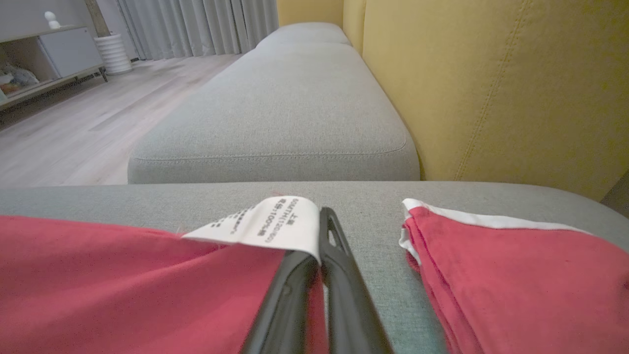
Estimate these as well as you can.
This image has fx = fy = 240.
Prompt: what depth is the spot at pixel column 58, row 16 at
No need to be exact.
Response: It's 2.19m away.

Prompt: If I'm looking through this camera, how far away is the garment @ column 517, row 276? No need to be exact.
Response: Roughly 0.13m from the viewpoint.

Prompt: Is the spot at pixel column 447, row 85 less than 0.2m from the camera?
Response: no

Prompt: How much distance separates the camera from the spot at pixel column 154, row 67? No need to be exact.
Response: Somewhere near 2.79m.

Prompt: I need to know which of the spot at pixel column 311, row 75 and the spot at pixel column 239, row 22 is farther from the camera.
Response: The spot at pixel column 239, row 22 is the more distant one.

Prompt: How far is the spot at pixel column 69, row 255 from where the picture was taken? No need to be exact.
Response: Approximately 0.15m.

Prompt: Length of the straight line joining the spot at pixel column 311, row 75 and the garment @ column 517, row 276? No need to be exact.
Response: 0.67m

